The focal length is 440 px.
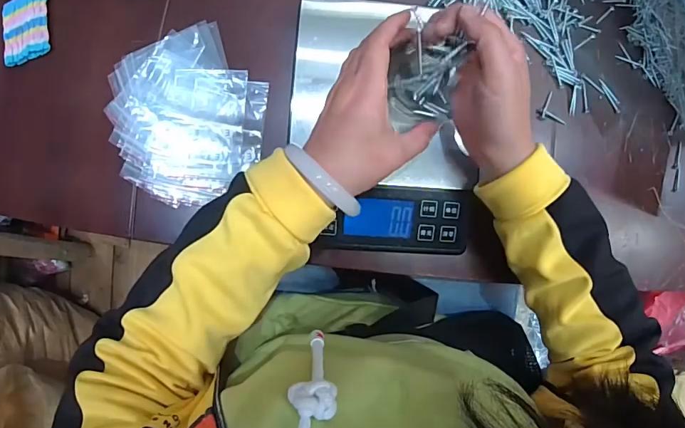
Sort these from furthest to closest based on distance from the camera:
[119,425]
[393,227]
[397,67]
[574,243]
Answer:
[393,227] → [397,67] → [574,243] → [119,425]

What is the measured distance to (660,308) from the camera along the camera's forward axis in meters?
0.683

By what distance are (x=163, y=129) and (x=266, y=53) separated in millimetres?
121

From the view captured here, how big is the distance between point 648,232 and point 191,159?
498 mm

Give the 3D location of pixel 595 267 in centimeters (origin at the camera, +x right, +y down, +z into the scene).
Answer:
(18.9, 4.1, 28.6)

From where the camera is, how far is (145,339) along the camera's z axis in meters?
0.271

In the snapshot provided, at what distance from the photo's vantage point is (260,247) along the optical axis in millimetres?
280

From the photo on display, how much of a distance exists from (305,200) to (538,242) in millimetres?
165

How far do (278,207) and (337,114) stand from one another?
0.072 meters

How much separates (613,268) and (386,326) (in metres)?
0.207

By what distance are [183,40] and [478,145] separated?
29.0 cm

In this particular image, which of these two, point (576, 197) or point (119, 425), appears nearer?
point (119, 425)

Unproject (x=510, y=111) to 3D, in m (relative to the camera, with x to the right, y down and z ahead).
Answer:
(0.104, -0.063, 0.253)

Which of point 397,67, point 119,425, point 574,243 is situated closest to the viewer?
point 119,425

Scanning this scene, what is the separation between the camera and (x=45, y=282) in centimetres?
82.9

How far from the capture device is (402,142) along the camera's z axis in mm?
297

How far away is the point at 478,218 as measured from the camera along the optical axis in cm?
39.6

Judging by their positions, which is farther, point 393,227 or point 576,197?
point 393,227

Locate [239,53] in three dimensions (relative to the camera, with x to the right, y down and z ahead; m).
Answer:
(-0.097, -0.151, 0.387)

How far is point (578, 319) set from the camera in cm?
28.7

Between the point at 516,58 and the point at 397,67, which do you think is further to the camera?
the point at 397,67

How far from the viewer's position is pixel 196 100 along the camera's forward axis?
0.384m

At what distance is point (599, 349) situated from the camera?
28.4cm
